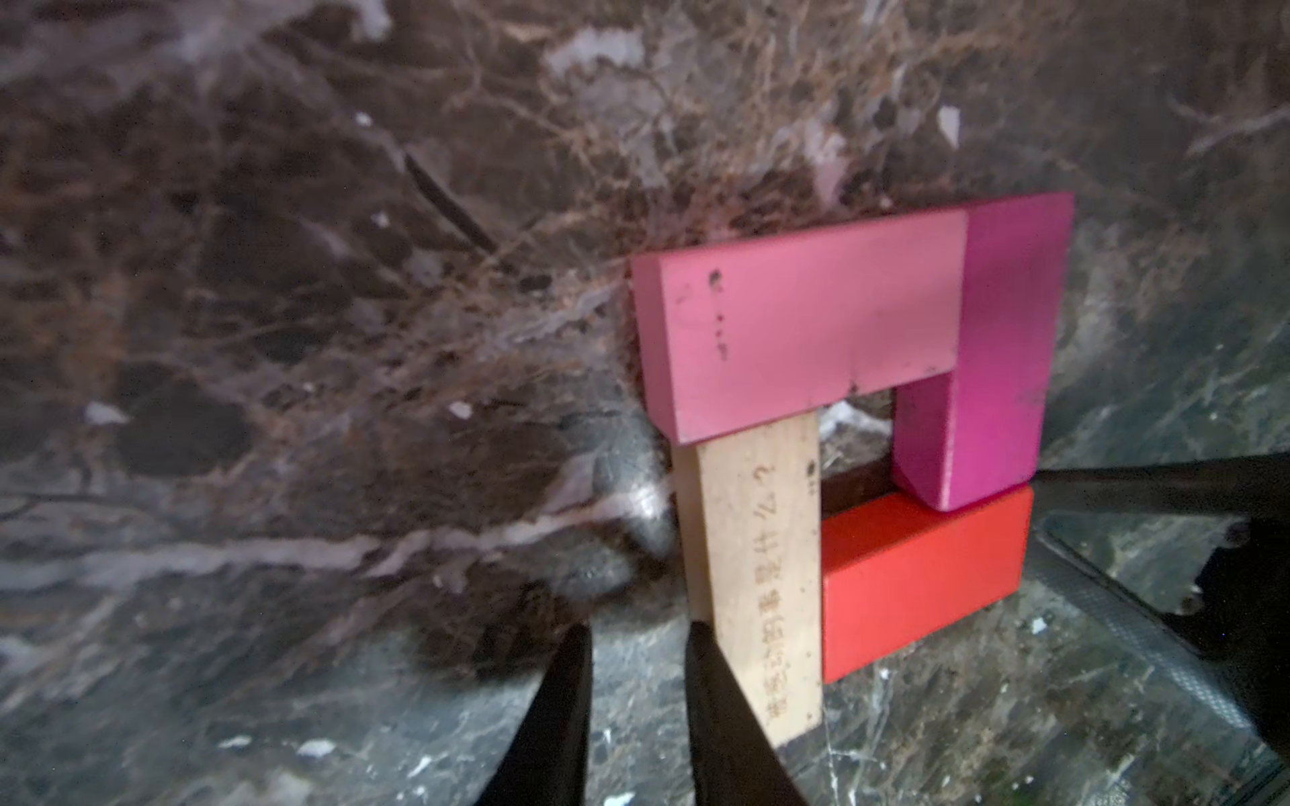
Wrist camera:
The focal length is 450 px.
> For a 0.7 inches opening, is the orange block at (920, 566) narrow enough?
no
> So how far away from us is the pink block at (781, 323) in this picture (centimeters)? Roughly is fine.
Close to 7 centimeters.
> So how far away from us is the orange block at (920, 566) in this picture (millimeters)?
Around 102 millimeters.
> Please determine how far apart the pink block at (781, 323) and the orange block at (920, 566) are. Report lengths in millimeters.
68 millimeters
